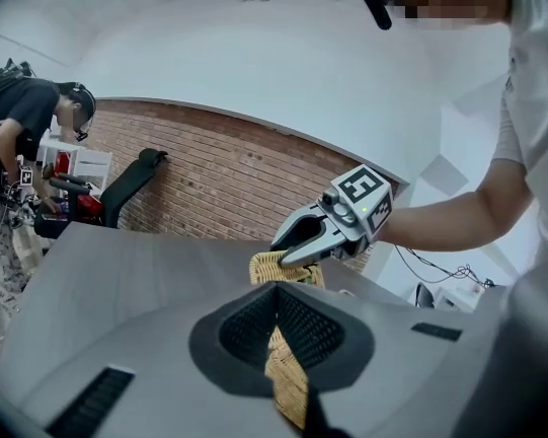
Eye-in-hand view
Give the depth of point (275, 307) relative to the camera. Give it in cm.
approx. 10.4 cm
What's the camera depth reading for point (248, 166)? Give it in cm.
approx. 104.4 cm
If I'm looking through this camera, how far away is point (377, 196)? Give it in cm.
approx. 17.3 cm
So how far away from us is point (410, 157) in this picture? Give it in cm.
approx. 82.7 cm
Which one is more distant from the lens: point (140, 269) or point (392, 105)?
point (392, 105)
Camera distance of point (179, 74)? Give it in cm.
approx. 81.1 cm
